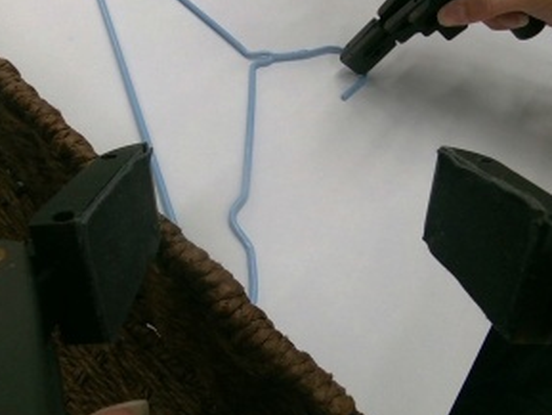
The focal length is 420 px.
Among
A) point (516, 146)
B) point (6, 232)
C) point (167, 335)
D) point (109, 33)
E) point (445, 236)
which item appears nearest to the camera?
point (445, 236)

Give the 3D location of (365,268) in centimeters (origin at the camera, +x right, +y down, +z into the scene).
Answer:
(5.6, 3.8, 25.9)

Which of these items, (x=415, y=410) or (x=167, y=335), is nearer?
(x=167, y=335)

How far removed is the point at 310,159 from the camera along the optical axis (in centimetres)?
29.6

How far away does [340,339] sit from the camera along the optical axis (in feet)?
0.758

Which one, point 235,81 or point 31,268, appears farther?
point 235,81

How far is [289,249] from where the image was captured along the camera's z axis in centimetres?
25.4

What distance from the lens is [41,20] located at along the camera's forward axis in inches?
12.11

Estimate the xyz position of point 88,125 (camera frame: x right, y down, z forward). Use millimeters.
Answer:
(-122, -54, 268)

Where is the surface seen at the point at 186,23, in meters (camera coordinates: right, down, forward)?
(-0.074, -0.152, 0.343)

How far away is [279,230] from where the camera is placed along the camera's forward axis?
0.259 m

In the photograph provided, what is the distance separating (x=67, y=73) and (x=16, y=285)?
0.266m

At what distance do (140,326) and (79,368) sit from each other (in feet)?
0.106

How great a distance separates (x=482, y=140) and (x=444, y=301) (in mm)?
162

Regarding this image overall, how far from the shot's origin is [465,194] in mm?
97

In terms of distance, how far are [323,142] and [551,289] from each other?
0.239 m

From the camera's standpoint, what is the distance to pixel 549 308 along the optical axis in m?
0.080

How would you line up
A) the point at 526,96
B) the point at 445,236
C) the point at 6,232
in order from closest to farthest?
the point at 445,236 < the point at 6,232 < the point at 526,96

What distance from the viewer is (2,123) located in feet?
0.502

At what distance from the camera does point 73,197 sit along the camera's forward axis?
0.081 meters

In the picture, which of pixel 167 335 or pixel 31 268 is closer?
pixel 31 268

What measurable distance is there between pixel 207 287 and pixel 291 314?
13.6cm

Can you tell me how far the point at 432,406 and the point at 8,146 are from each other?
247 mm
